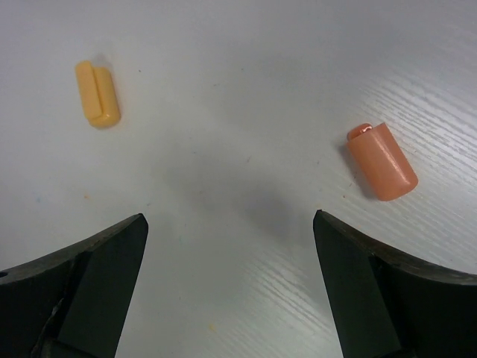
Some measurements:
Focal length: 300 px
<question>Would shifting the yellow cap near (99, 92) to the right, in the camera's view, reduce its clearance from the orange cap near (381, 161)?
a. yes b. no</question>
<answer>a. yes</answer>
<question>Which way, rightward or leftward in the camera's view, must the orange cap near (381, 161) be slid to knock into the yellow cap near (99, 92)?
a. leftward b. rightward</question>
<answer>a. leftward</answer>
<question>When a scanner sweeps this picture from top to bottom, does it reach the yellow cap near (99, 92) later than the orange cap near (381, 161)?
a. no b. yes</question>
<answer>a. no</answer>
